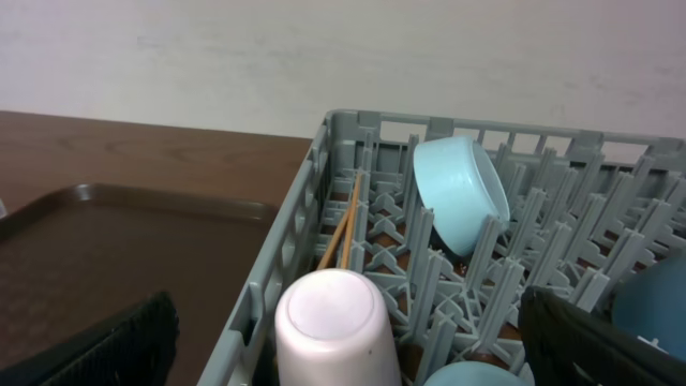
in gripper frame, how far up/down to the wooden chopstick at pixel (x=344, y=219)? down by 10.9 cm
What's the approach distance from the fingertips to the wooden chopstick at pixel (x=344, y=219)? about 25.2 cm
